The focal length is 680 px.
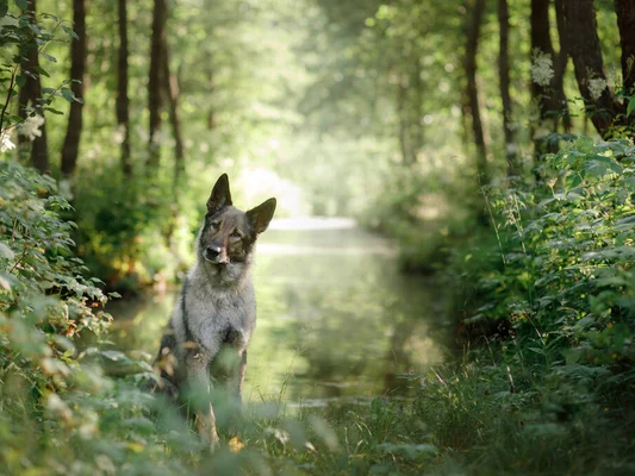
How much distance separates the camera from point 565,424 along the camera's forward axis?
4241mm

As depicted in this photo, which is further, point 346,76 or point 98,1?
point 346,76

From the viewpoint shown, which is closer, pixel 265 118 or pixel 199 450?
pixel 199 450

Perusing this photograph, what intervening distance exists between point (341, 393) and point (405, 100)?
28.8 m

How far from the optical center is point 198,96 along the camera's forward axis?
104ft

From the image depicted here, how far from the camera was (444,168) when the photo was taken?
77.6 feet

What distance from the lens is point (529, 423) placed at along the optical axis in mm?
4494

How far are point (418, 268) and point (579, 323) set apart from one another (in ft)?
47.4

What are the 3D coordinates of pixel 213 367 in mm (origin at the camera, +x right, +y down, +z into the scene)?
(-857, 1069, 5641)

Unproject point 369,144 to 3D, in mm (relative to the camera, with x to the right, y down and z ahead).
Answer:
(4476, -7985, 58270)

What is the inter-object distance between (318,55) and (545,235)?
40954 mm

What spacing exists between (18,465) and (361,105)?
144 feet

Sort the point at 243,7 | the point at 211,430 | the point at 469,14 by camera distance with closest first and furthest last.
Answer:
the point at 211,430
the point at 469,14
the point at 243,7

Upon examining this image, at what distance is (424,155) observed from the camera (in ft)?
89.3

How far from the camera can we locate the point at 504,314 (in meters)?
8.18

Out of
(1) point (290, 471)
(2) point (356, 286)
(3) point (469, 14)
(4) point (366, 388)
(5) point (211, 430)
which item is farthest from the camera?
(3) point (469, 14)

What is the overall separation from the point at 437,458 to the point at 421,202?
2108 cm

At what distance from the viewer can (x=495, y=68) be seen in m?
25.3

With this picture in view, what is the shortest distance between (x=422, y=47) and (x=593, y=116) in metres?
20.6

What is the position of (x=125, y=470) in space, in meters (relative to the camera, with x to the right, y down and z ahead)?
(-0.96, 1.16, 3.40)

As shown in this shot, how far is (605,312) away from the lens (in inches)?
195

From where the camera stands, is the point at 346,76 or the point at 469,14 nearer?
the point at 469,14

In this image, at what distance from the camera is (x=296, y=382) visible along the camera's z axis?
26.1 feet
